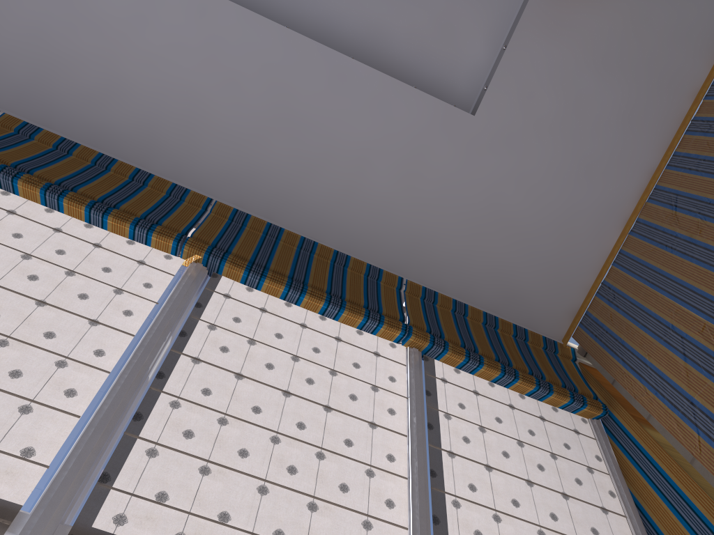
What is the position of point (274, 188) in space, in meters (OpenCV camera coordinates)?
(-0.71, -0.64, 4.59)

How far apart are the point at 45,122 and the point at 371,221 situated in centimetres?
242

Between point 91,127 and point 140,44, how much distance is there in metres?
0.68

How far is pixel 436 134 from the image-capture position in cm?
456

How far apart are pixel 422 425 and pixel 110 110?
3.06 m

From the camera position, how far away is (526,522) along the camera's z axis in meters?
3.25

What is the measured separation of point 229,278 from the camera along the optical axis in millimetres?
3938

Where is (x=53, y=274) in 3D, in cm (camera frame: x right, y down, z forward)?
(-168, 0, 328)

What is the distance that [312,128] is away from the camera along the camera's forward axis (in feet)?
14.7

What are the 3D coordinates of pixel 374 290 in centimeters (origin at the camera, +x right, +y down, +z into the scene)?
(3, 12, 449)

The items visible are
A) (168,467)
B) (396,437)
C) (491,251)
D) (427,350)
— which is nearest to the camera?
(168,467)

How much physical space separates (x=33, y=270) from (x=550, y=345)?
3.66 meters

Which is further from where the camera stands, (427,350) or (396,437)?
(427,350)

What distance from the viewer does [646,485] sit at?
3.73 metres

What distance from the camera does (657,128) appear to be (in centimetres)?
464

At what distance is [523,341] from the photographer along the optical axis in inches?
191

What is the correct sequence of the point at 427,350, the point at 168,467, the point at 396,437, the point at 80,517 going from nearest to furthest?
the point at 80,517, the point at 168,467, the point at 396,437, the point at 427,350

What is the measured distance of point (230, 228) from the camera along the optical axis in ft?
14.3

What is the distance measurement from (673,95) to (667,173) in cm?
58

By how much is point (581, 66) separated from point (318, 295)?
2544mm

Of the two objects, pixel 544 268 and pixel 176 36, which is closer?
pixel 176 36

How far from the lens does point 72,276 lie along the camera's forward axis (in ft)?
10.9

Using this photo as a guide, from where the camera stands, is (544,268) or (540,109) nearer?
(540,109)
